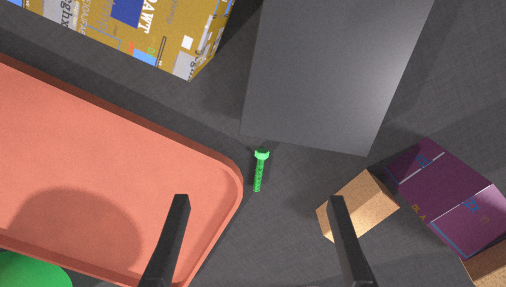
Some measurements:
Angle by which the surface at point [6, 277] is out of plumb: 1°
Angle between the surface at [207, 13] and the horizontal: 0°
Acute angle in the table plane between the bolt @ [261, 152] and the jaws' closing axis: 83°
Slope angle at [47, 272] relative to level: 89°
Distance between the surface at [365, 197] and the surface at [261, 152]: 8.2 cm
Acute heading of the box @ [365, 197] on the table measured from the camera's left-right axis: 50°
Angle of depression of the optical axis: 64°
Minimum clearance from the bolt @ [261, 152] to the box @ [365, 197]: 5.4 cm
